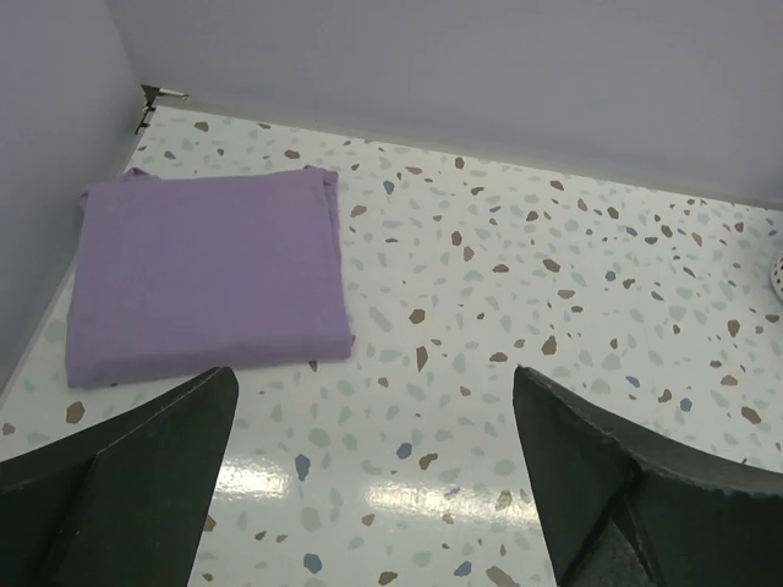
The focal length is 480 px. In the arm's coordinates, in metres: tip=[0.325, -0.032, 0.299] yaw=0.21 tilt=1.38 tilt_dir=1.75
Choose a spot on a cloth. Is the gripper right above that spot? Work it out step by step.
Cloth: at (202, 274)
Where the gripper would land: (343, 502)
Offset right in the image ~ -0.142 m
Offset up in the image ~ 0.192 m
Image right, in the arm's axes = (cos(yaw), sin(yaw)) = (cos(0.21), sin(0.21)) = (0.978, 0.208)
Image up, in the arm's axes = (-sin(yaw), cos(yaw)) = (-0.208, 0.978)
Move = offset right * image right + offset up * image up = -0.142 * (0.978, 0.208) + 0.192 * (-0.208, 0.978) = (-0.179, 0.158) m
Goal = tip + move = (0.325, -0.032) + (-0.179, 0.158) = (0.146, 0.126) m
Distance to move = sqrt((-0.179)**2 + 0.158**2) = 0.239 m
Lined up (within 0.02 m)? 0.239 >= 0.02, so no
